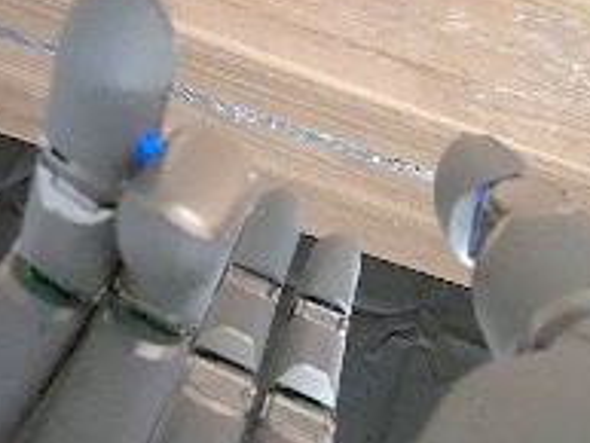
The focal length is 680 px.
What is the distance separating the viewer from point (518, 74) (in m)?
0.30

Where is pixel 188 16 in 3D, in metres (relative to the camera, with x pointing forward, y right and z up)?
(0.325, -0.050, 0.084)

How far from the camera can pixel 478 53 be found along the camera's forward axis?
0.29 m

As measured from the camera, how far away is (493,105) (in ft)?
1.08

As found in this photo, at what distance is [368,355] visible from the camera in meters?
0.67

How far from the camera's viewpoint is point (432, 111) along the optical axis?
1.151 feet

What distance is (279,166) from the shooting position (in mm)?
490

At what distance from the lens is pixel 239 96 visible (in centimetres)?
39.5

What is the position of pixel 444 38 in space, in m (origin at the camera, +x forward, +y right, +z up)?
(0.289, 0.057, 0.064)

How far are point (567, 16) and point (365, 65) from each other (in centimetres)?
9.1

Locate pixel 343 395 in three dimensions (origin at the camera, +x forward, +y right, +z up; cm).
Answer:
(66.1, 4.7, -16.1)

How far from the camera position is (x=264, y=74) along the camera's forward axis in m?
0.36

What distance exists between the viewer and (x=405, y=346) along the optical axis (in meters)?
0.68
